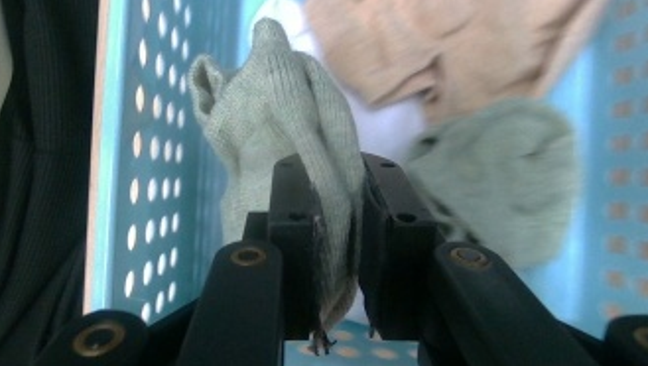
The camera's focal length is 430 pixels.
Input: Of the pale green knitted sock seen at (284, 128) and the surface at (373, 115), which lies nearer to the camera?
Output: The pale green knitted sock seen at (284, 128).
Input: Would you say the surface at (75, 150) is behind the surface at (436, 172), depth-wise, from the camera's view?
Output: Yep.
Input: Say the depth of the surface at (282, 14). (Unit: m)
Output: Approximately 0.193 m.
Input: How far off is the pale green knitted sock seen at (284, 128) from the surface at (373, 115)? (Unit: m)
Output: Approximately 0.085 m.
